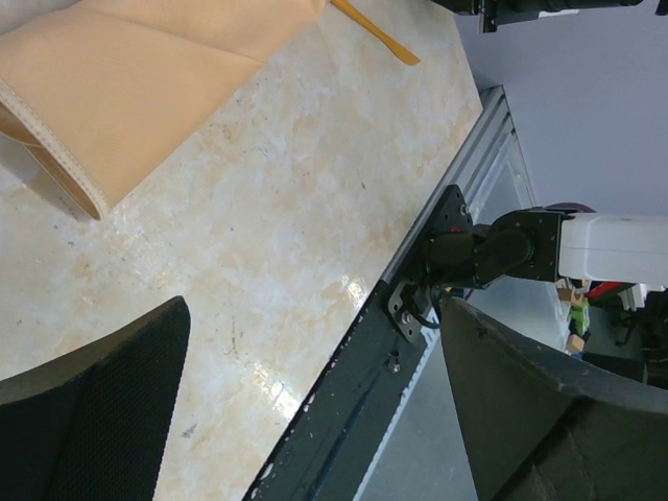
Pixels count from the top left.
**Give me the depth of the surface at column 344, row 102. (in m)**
0.415

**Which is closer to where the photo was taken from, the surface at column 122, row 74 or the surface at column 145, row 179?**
surface at column 122, row 74

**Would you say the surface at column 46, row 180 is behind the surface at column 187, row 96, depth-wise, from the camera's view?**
No

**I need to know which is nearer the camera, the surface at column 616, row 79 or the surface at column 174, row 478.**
surface at column 174, row 478

